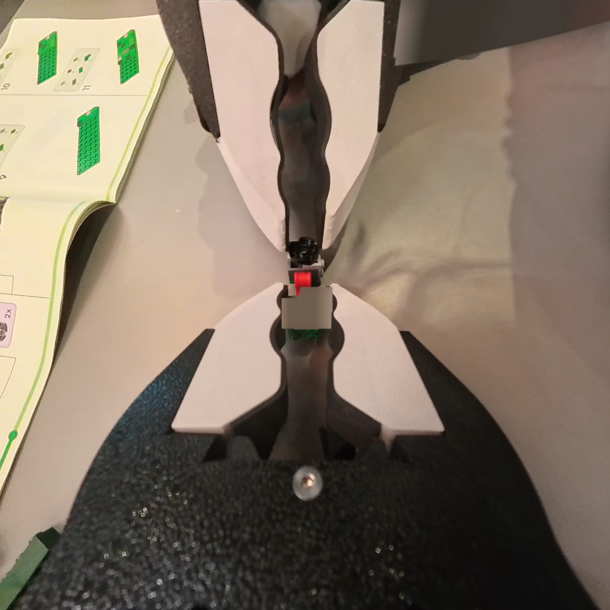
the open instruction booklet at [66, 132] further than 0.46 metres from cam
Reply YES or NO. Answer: NO
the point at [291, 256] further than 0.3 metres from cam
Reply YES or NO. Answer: NO
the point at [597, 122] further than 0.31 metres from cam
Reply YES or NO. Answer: NO
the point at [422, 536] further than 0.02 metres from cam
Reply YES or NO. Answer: YES
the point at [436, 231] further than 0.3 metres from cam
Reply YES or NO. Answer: NO
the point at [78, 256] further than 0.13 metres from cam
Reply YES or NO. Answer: YES
